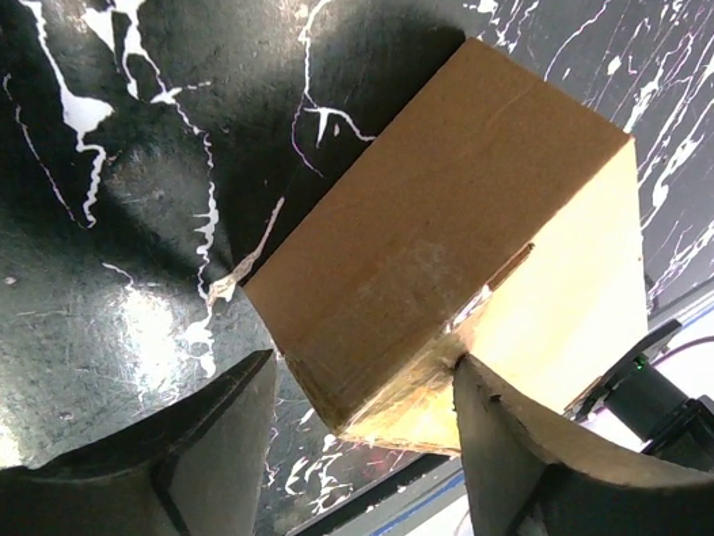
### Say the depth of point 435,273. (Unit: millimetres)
119 mm

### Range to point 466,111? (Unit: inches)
5.0 in

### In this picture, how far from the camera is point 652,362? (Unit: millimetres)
579 mm

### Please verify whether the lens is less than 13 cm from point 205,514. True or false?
true

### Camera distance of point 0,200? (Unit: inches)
3.8 in

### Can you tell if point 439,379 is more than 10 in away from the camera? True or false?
false

